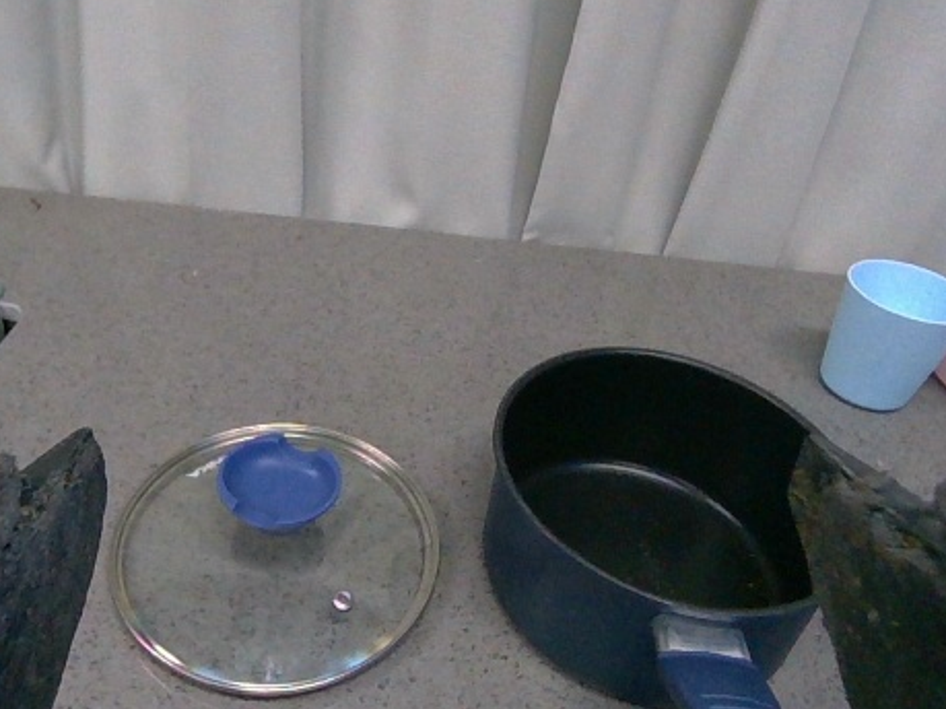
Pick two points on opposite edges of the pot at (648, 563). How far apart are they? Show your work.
Real size ≈ 17.7 cm
Edge pixels: (650, 351), (650, 705)
Size in the image = 705 - 351 = 354 px
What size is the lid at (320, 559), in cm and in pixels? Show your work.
Real size ≈ 16.5 cm
Edge pixels: (114, 559), (437, 559)
Size in the image = 437 - 114 = 323 px
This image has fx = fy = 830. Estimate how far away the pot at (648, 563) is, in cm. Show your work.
Depth = focal length × real size / size in the image = 830 × 17.7 / 354 = 41.5 cm
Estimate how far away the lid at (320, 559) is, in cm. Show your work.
Depth = focal length × real size / size in the image = 830 × 16.5 / 323 = 42.4 cm
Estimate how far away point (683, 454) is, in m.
0.464
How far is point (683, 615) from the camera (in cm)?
31.2
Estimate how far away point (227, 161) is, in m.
0.717
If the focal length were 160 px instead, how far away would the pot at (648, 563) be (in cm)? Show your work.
Depth = focal length × real size / size in the image = 160 × 17.7 / 354 = 8.0 cm
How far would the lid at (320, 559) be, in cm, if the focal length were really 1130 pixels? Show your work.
Depth = focal length × real size / size in the image = 1130 × 16.5 / 323 = 57.7 cm
